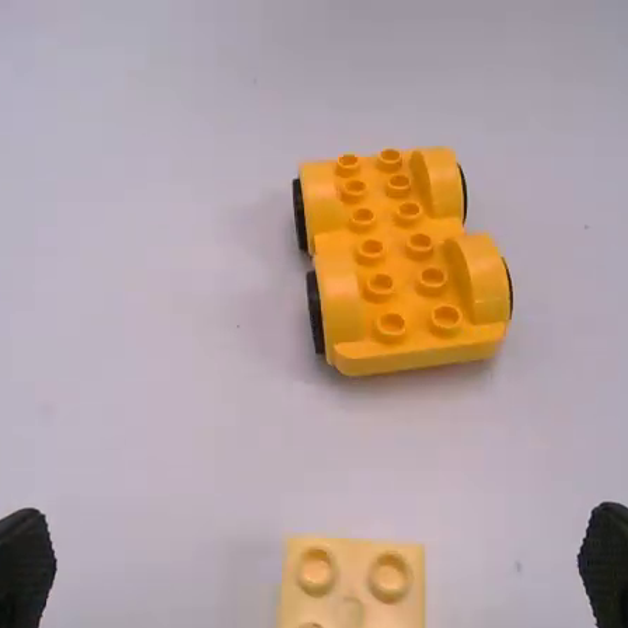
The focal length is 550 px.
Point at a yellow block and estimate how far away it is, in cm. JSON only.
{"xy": [352, 609], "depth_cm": 11.8}
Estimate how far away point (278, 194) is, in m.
0.236
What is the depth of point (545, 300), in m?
0.192
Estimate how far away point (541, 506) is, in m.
0.149
